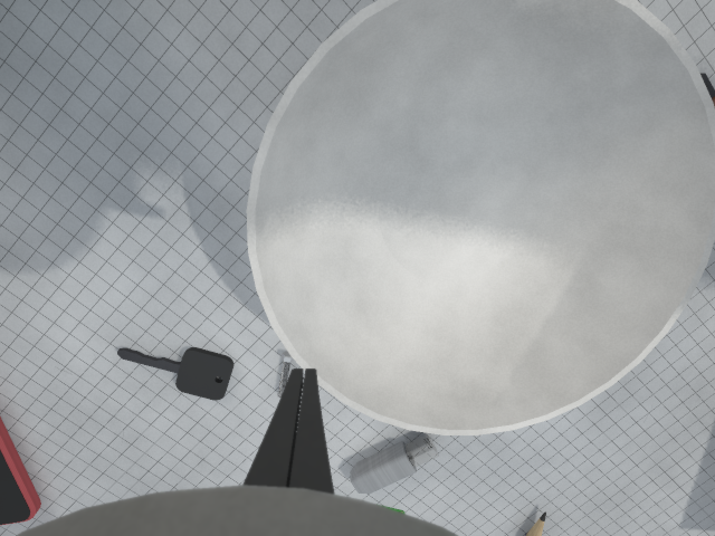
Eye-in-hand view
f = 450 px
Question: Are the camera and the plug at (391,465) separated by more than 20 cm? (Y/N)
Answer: Y

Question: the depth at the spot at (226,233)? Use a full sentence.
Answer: From where the picture was taken, the spot at (226,233) is about 21.9 cm away.

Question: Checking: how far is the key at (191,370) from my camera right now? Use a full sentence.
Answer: From the lens, the key at (191,370) is about 23.8 cm away.

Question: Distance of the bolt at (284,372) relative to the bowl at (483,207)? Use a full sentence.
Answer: A straight line from the bowl at (483,207) to the bolt at (284,372) would be 13.2 cm long.

